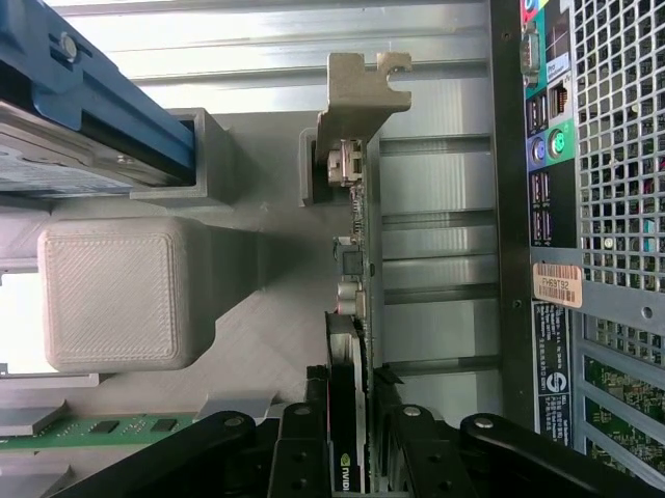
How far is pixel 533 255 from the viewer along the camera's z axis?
0.199 meters

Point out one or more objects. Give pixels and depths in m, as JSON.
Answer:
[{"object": "gpu", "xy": [358, 259], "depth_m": 0.149}]

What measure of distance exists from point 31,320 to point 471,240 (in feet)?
0.738

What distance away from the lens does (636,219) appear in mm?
134

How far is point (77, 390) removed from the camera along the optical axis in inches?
8.35

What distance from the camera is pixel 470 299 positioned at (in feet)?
0.726

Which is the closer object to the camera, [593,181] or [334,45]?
[593,181]

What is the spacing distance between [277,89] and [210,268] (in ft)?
0.524

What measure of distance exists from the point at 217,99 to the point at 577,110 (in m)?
0.169

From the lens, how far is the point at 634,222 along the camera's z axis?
13.6cm

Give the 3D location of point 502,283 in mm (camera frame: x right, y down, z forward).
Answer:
(86, 15, 205)

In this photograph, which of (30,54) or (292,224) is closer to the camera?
(30,54)

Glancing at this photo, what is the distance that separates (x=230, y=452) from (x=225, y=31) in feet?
0.680

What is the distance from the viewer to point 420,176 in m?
0.219

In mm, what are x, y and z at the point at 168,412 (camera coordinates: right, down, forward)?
(-86, 84, 215)

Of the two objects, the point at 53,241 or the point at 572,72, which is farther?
the point at 572,72

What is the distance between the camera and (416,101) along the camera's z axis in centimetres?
21.7

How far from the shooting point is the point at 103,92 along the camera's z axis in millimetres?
102
